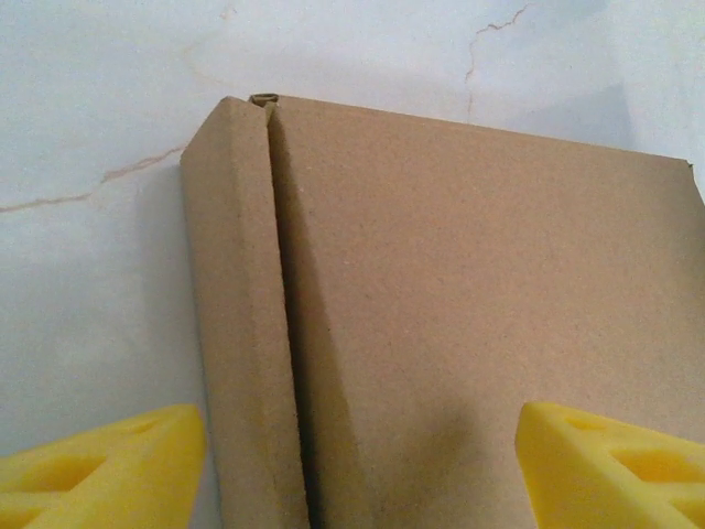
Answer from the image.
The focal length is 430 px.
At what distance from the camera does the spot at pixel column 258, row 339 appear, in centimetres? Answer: 9.2 cm
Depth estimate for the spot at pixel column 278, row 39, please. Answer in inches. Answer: 6.1 in
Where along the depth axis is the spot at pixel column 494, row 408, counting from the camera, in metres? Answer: 0.112 m
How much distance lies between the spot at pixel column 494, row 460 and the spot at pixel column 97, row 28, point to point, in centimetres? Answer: 15.8 cm
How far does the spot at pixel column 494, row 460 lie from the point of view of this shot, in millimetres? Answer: 108 mm
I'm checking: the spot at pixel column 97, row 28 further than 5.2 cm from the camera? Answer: Yes
